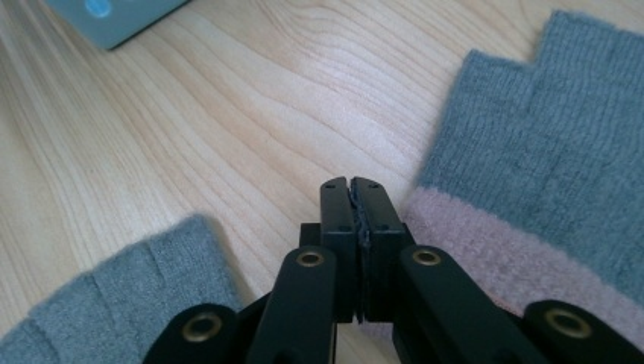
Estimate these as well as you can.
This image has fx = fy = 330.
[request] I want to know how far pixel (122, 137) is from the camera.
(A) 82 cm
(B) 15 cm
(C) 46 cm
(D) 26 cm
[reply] B
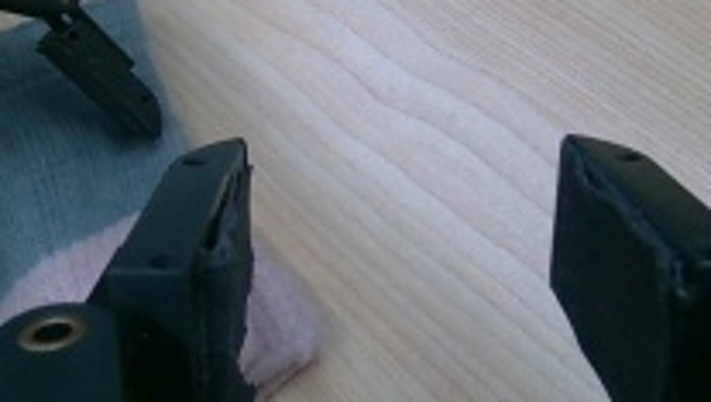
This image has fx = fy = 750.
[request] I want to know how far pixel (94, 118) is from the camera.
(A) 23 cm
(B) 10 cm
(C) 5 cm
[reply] A
